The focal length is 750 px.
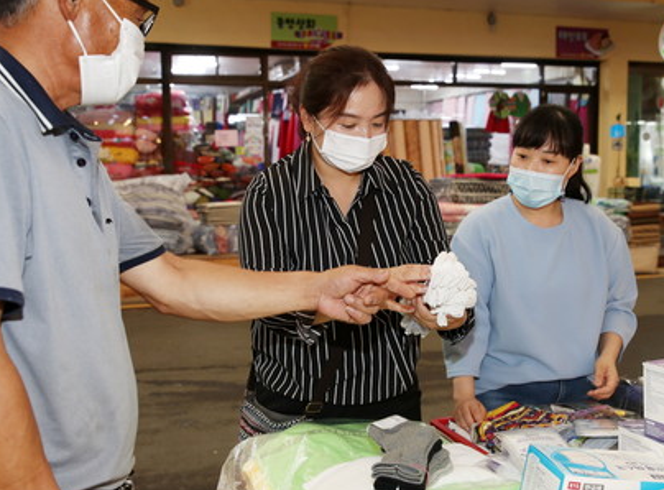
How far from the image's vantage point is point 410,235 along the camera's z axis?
2.18 meters

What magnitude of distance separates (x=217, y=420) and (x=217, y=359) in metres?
1.40

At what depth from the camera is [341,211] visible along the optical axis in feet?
7.06

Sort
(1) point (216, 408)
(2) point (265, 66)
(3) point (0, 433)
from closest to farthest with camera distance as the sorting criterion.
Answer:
(3) point (0, 433) → (1) point (216, 408) → (2) point (265, 66)

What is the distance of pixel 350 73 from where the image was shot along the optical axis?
6.73 feet

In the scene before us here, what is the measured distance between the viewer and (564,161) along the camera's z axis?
2.43 metres

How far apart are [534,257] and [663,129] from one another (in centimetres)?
1179

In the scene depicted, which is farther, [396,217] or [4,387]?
[396,217]

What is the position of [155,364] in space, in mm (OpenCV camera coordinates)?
(-1378, 932, 5856)

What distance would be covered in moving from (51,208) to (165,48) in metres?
9.18

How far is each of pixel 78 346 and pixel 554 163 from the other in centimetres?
172

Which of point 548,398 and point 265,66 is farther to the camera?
point 265,66

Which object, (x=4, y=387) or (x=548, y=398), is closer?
(x=4, y=387)

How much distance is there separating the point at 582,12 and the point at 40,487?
11554 millimetres

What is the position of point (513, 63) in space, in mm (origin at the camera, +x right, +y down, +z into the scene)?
(2841, -2838, 11606)

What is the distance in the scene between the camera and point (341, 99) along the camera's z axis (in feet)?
6.75

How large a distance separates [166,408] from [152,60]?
6250 millimetres

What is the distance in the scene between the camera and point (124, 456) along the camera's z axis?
4.42ft

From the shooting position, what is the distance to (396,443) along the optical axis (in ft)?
5.10

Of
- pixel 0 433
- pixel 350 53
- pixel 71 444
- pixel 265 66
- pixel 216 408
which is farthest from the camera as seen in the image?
pixel 265 66

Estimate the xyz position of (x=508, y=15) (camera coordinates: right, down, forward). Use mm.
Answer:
(2683, -3477, 11277)

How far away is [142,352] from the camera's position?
619cm

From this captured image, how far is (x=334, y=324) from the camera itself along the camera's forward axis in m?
2.08
